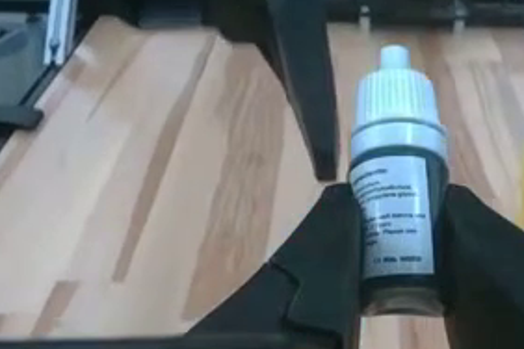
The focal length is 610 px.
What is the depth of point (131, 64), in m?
0.619
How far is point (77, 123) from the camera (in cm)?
53.2
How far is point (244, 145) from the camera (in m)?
0.514
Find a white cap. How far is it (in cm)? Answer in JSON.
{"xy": [396, 117], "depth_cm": 11.0}
